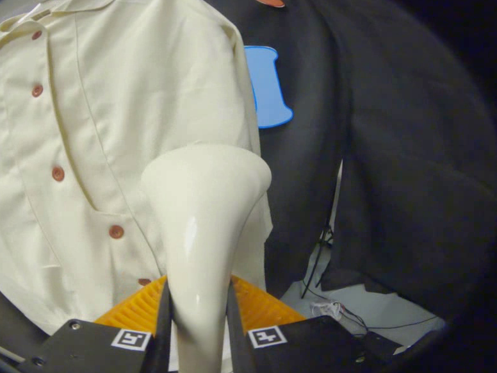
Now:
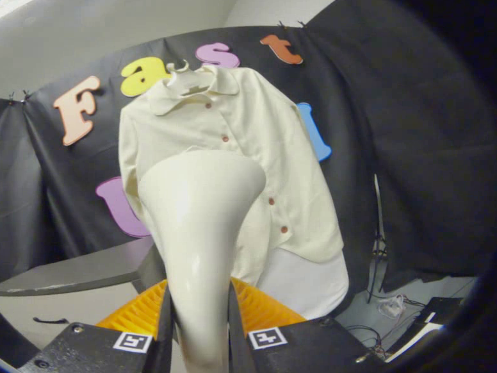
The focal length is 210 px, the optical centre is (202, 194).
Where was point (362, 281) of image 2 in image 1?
[299, 268]
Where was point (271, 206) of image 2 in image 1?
[114, 239]
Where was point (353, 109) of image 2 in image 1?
[336, 72]
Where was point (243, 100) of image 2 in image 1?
[111, 16]
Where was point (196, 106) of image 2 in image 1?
[17, 46]
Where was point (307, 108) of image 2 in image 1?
[270, 54]
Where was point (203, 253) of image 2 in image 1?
moved
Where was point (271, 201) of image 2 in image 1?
[116, 230]
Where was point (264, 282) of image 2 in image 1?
hidden
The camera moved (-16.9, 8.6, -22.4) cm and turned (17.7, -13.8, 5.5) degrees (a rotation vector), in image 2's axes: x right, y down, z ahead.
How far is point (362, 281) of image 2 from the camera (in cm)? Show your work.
In image 1: (299, 268)
Lens distortion: too large to triangulate
Depth ≈ 82.8 cm
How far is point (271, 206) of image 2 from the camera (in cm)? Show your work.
In image 1: (114, 239)
Lens distortion: too large to triangulate
Depth ≈ 40.0 cm
